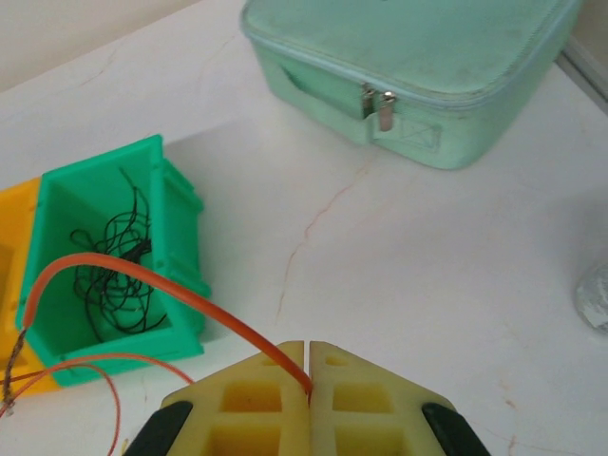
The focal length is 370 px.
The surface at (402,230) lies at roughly 31.1cm from the camera.
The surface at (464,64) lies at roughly 25.6cm from the camera.
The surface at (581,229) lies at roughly 27.6cm from the camera.
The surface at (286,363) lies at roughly 7.1cm from the camera.
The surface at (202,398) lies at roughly 6.5cm from the camera.
